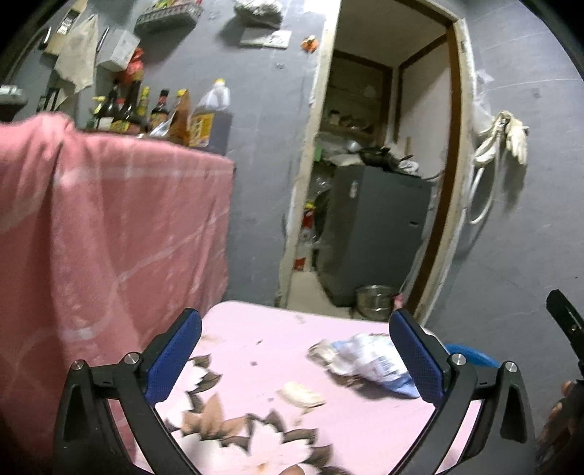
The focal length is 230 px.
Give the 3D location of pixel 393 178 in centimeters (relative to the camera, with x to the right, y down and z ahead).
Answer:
(55.5, -37.4, 111.4)

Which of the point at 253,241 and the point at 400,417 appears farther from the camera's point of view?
the point at 253,241

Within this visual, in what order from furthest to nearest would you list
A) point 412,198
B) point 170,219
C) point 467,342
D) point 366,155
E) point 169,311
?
point 366,155 > point 412,198 > point 467,342 > point 169,311 > point 170,219

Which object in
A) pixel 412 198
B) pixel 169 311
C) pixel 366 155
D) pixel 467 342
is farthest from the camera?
pixel 366 155

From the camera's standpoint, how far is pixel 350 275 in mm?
1265

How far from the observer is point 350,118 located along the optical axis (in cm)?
182.6

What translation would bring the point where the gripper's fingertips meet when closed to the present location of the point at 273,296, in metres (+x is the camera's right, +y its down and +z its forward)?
(-0.075, 0.158, 0.723)

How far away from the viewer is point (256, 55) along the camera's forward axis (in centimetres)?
56.2

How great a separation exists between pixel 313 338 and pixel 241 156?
59.4 cm

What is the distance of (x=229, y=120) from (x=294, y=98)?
0.830 ft

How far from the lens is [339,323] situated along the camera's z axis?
0.396 metres

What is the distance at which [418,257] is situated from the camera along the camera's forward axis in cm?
125.6

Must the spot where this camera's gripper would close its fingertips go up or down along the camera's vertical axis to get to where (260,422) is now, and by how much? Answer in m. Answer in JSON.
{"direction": "down", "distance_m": 0.150}

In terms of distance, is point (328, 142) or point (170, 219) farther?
point (328, 142)

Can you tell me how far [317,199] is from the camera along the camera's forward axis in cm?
178.6

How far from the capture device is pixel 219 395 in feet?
0.663

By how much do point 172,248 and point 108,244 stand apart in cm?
14.2

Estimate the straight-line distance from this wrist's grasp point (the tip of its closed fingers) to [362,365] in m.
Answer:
0.165

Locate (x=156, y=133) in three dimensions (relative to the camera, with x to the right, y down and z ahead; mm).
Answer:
(-405, -335, 513)

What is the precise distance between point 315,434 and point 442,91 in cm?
178.6

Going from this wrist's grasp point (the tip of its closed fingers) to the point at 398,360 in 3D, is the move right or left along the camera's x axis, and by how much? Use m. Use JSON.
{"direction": "right", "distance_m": 0.127}

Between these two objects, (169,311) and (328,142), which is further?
(328,142)

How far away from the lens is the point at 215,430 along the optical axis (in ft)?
0.513

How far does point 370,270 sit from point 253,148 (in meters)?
0.950

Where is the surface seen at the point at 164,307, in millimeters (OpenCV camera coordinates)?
(-194, 92, 290)

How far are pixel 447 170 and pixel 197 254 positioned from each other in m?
1.099

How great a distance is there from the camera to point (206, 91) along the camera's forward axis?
590 millimetres
